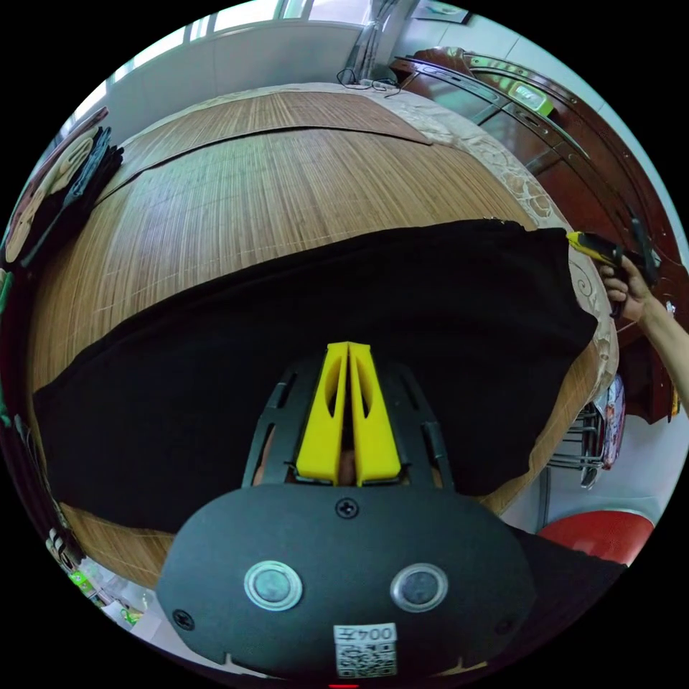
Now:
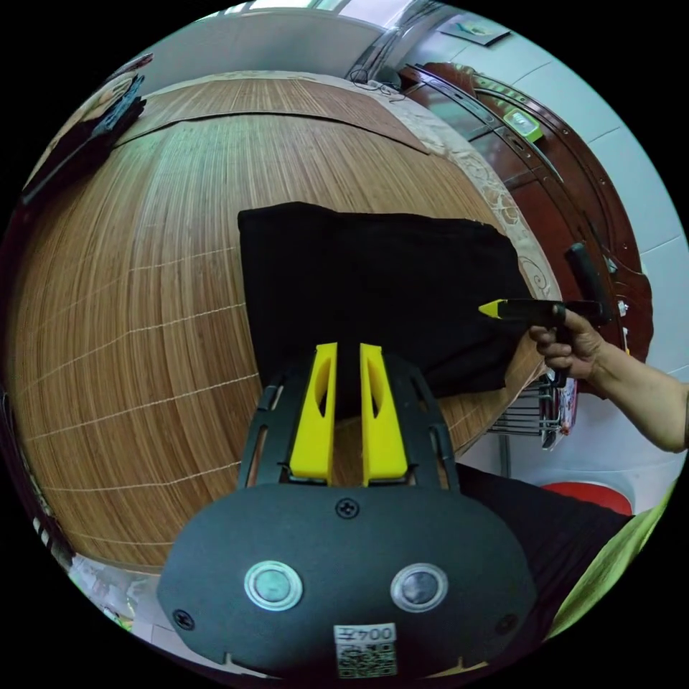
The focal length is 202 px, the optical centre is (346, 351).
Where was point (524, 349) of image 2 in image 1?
[566, 391]
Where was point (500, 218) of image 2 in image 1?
[530, 210]
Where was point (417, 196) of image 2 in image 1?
[408, 198]
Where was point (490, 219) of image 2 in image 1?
[516, 213]
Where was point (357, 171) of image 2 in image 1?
[319, 183]
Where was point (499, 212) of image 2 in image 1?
[527, 203]
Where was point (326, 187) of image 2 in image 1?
[269, 218]
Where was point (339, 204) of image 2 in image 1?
[282, 239]
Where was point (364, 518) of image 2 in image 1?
on the gripper
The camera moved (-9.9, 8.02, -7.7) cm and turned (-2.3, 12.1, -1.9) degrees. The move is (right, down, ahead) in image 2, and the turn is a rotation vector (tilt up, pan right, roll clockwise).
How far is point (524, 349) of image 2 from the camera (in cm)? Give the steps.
Same point in image 1: (566, 391)
Lens distortion: too large to triangulate
Depth ≈ 38.4 cm
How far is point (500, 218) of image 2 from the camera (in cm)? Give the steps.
Same point in image 1: (530, 210)
Lens distortion: too large to triangulate
Depth ≈ 53.1 cm
